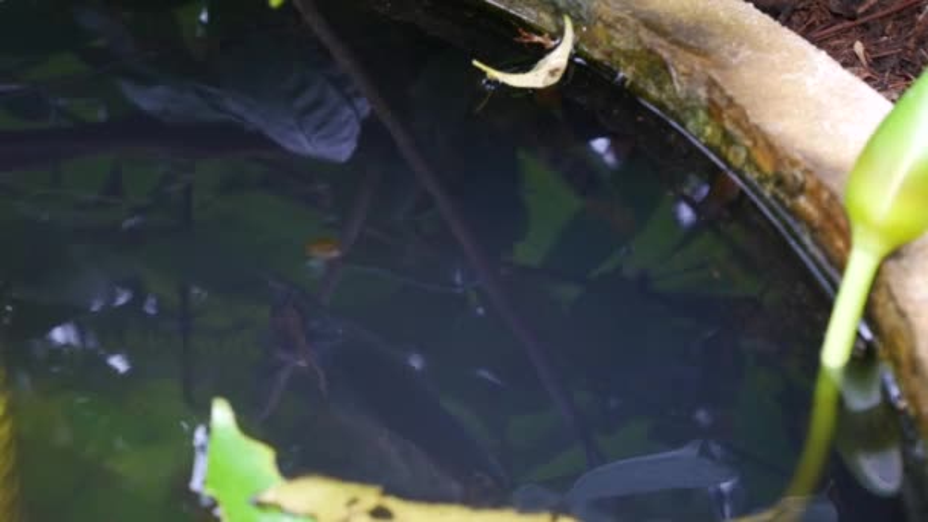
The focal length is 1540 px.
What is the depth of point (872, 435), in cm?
83.0
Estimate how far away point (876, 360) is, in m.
0.85
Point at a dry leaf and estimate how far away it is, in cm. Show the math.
Location: (539, 69)
Edge pixels: (490, 78), (573, 48)
Span in the image = √((573 − 490)² + (78 − 48)²) = 88 px
True span ≈ 6.0 cm
Depth = focal length × true span / span in the image = 1540 × 6.0 / 88 = 105.0 cm
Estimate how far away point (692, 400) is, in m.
0.87
